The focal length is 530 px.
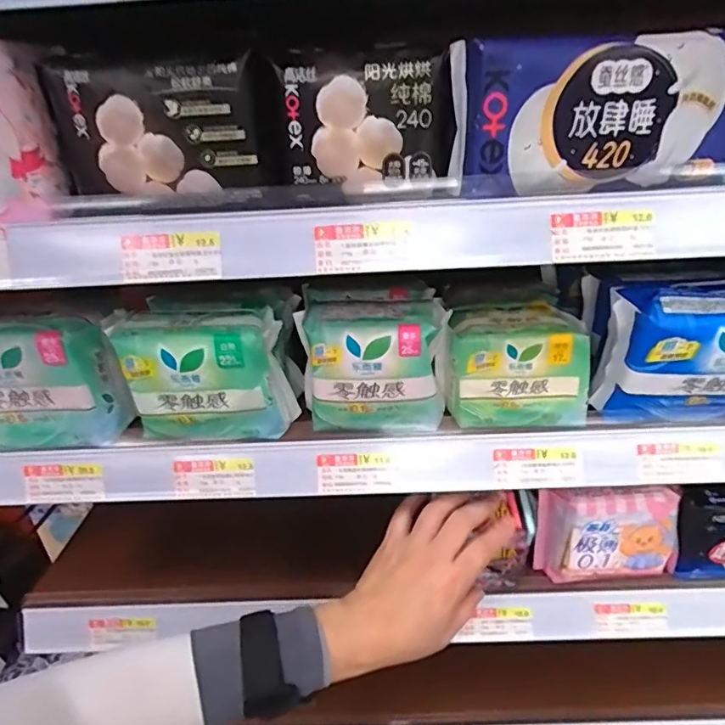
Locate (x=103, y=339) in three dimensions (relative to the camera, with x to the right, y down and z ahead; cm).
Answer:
(-20.3, -1.8, 41.5)

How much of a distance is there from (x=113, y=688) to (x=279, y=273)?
279 mm

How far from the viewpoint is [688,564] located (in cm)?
48.4

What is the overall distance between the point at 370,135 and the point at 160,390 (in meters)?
0.240

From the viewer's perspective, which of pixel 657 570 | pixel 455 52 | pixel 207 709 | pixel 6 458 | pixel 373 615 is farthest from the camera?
pixel 657 570

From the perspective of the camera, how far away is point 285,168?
33.3 centimetres

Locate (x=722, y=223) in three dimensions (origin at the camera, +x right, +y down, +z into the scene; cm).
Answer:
(22.1, -8.5, 32.6)

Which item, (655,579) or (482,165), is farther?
(655,579)

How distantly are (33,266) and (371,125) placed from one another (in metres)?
0.237

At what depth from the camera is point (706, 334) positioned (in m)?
0.361

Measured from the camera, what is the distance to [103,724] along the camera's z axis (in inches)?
12.55

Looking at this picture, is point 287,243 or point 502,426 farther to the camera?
point 502,426

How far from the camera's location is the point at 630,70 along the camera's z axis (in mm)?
303

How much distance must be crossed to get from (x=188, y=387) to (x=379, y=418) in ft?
0.483

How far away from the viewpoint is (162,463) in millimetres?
426

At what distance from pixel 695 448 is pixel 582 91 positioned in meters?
0.275

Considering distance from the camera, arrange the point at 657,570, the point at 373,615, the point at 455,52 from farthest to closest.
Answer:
the point at 657,570 → the point at 373,615 → the point at 455,52

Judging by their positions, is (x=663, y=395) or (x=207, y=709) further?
(x=663, y=395)

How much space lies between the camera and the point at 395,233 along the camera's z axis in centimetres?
33.5

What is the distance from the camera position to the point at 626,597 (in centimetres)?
48.9

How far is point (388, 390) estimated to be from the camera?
397 mm

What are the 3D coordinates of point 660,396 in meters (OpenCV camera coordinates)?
(0.223, 0.025, 0.396)

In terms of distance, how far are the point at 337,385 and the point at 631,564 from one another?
32.2 centimetres
